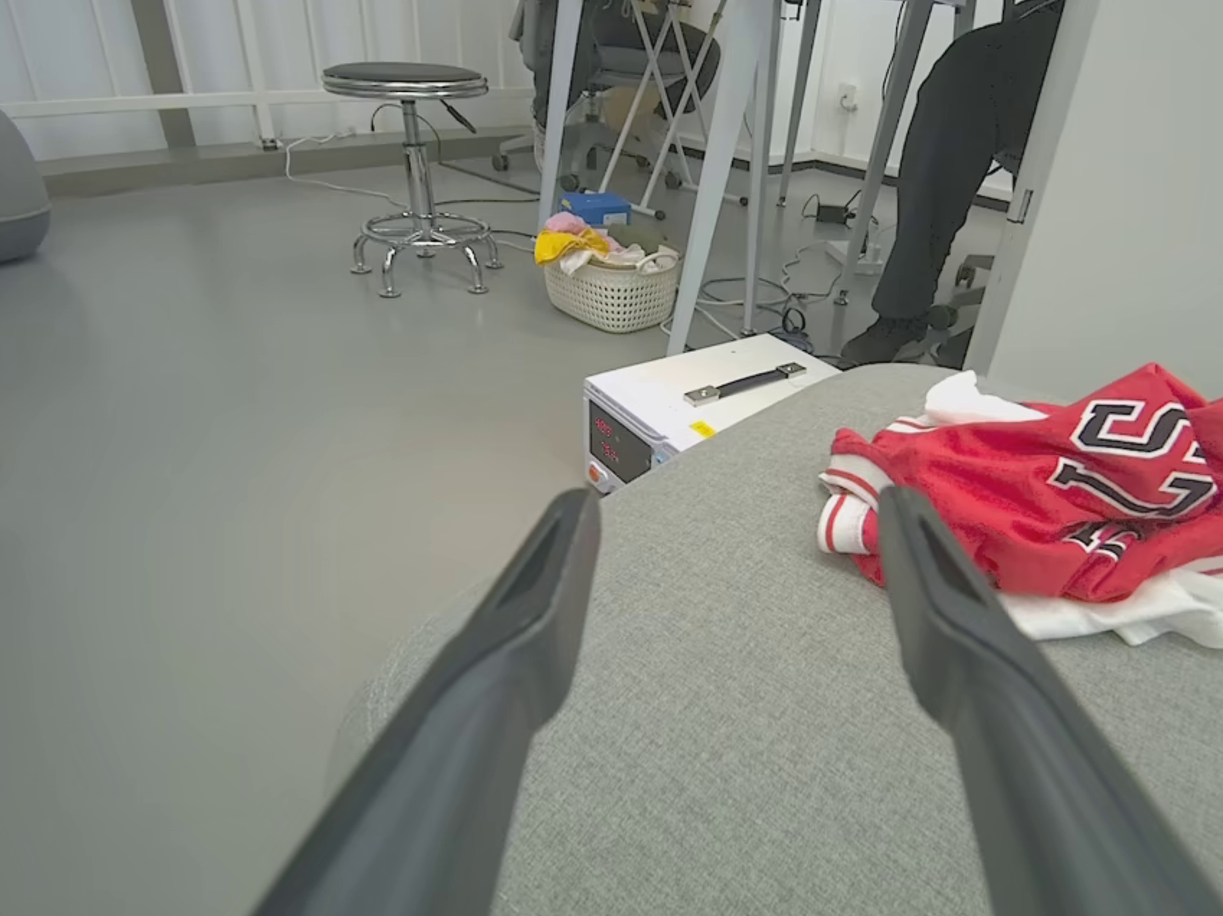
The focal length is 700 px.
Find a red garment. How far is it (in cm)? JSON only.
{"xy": [1083, 496], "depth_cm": 28.7}
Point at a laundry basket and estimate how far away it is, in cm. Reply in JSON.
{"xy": [615, 297], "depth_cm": 140.0}
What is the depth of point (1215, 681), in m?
0.280
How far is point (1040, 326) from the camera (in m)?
0.753
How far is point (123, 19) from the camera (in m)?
1.937
